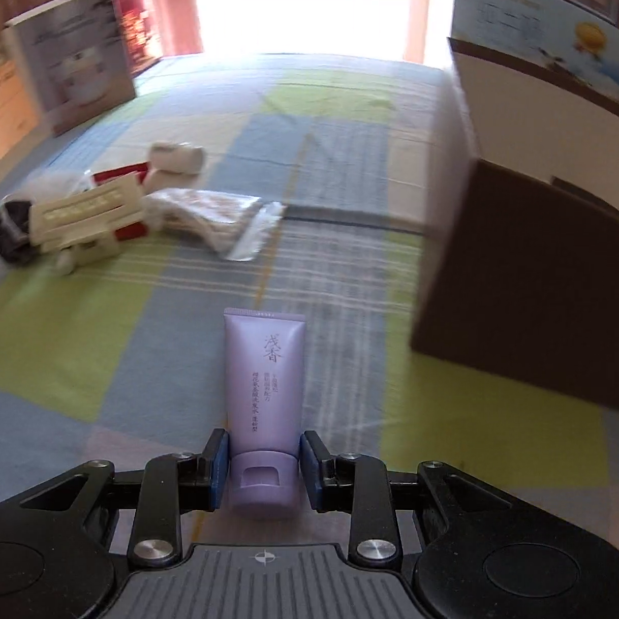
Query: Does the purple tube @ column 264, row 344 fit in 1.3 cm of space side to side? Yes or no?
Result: No.
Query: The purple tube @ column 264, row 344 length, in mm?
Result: About 76 mm.
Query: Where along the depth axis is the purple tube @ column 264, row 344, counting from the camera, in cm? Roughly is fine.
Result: About 14 cm.
